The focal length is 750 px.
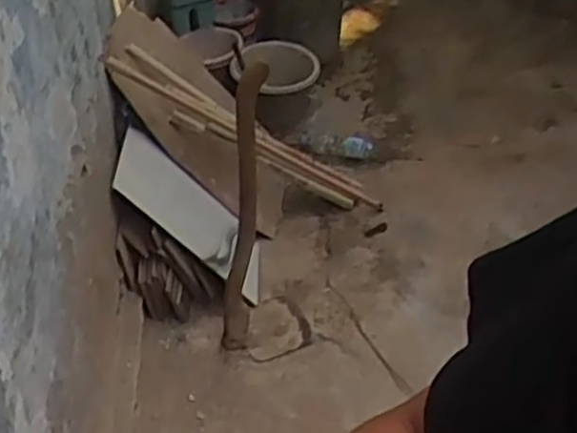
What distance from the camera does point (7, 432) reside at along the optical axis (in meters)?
0.967

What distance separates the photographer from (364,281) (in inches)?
86.03

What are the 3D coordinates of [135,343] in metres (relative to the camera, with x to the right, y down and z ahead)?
(-0.376, 0.314, 1.849)

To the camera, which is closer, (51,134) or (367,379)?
(51,134)

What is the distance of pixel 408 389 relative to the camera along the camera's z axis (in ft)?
6.460

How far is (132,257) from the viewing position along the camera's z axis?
6.283ft

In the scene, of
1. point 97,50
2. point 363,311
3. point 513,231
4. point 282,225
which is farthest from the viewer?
point 513,231

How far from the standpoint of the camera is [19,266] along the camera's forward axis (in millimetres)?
1091

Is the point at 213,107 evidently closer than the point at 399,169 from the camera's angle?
Yes

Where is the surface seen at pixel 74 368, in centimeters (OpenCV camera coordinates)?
(-37.9, 27.0, 133.1)

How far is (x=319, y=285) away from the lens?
212.9cm

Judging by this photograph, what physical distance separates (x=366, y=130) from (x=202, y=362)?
1.342m

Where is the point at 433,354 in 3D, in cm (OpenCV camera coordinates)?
(38.7, 36.8, 201.8)

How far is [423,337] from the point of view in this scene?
2051 millimetres

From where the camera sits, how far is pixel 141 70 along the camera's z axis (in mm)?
1947

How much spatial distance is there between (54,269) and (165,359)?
673 mm

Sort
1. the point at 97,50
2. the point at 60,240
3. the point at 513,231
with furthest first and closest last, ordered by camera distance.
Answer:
the point at 513,231
the point at 97,50
the point at 60,240

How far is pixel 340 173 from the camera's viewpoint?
99.32 inches

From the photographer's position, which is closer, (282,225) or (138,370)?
(138,370)

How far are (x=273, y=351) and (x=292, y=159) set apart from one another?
0.687m

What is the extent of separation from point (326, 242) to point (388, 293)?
26.5cm

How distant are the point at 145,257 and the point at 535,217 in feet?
4.799

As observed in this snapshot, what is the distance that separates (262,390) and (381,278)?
1.770ft
